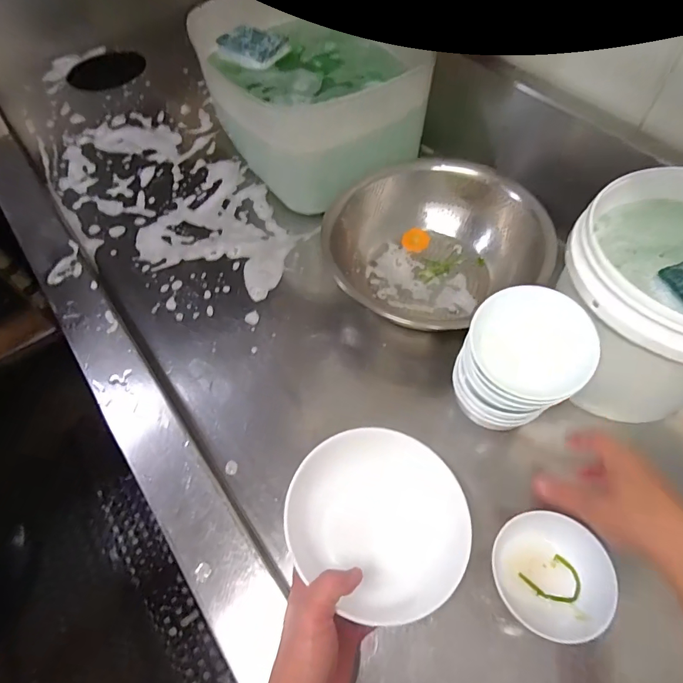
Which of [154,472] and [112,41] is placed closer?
[154,472]

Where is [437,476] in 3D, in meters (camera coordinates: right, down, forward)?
(0.097, 0.136, 0.447)

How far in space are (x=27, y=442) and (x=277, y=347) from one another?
46.47 inches

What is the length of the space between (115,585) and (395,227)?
1220 mm

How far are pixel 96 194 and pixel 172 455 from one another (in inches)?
20.61

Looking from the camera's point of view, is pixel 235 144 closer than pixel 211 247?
No

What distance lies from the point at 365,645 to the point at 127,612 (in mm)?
1054

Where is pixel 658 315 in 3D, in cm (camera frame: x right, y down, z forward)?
(27.1, -2.2, 37.8)

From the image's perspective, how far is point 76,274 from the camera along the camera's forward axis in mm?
660

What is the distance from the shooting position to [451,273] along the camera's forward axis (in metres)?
0.65

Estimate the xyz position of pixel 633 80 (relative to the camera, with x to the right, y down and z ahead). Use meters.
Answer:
(0.357, -0.319, 0.540)

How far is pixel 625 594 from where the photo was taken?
1.369 feet

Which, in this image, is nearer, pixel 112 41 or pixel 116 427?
pixel 116 427

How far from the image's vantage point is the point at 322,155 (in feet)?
2.27

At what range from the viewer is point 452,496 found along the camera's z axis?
1.435 feet

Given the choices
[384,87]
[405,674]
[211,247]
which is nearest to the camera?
[405,674]

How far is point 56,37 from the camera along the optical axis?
112.1cm

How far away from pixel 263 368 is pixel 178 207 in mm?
356

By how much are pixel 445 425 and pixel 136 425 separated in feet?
1.30

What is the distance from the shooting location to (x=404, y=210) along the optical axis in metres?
0.68

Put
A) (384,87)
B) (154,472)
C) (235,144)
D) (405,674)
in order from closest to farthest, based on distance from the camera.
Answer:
(405,674)
(154,472)
(384,87)
(235,144)

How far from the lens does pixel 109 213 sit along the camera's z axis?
0.75 m

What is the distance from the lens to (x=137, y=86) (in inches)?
37.23
